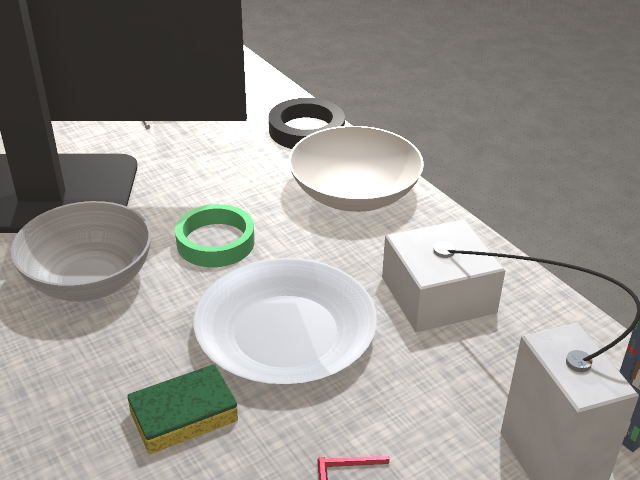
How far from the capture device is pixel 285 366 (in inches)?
34.73

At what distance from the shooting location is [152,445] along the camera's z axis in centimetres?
79.0

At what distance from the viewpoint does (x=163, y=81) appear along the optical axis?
1.02 metres

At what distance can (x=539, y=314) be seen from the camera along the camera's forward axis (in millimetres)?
954

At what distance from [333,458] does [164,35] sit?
1.692 ft

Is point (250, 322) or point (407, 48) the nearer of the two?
point (250, 322)

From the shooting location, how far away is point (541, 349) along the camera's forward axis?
2.382 feet

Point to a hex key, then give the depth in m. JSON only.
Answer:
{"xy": [347, 462], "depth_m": 0.786}

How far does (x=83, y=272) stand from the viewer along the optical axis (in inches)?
39.20

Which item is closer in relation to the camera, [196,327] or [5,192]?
[196,327]

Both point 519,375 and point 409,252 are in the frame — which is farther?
point 409,252

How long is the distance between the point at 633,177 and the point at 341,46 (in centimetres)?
112.2

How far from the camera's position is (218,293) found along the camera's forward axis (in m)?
0.95

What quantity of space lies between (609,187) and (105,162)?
5.158 feet

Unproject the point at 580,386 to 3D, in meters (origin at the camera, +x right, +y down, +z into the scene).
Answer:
(0.210, 0.118, 0.694)

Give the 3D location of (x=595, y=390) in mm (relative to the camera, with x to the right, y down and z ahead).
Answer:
(221, 121, 690)

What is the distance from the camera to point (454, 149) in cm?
246.2

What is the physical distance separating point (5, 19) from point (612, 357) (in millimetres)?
749
